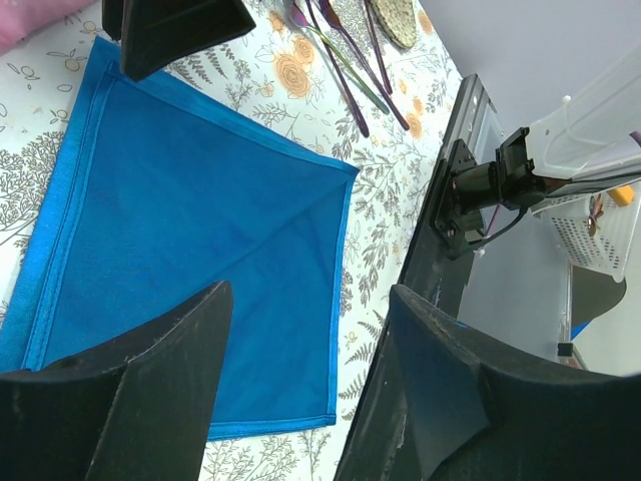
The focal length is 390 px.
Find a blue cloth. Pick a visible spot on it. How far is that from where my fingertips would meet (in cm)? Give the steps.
Where the fingertips would meet: at (308, 291), depth ≈ 14.9 cm
Blue cloth: at (176, 195), depth ≈ 27.6 cm
Forward = object depth - fingertip depth = 27.6 - 14.9 = 12.7 cm
Right of the fingertips ≈ -9.4 cm
Down from the fingertips ≈ -5.2 cm
Straight-line distance = sqrt(forward^2 + right^2 + down^2) = sqrt(12.7^2 + (-9.4)^2 + (-5.2)^2) = 16.6 cm
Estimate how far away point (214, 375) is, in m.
0.126
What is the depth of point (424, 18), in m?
0.631
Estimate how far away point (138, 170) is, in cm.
26.0
